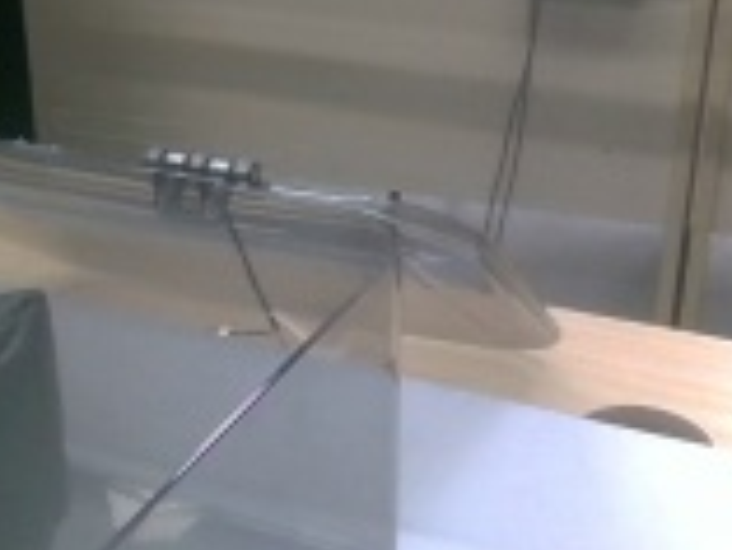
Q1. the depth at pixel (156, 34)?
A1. The camera's distance to pixel (156, 34) comes out to 162 cm.

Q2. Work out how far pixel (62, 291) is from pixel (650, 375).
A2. Pixel (62, 291) and pixel (650, 375) are 22 cm apart.

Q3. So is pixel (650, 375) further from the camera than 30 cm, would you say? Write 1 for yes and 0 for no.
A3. 1

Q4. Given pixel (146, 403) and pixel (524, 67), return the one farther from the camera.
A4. From the camera's viewpoint, the farther of pixel (146, 403) and pixel (524, 67) is pixel (524, 67).

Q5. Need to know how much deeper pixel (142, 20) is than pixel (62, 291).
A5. The difference in camera distance, pixel (142, 20) minus pixel (62, 291), is 133 cm.

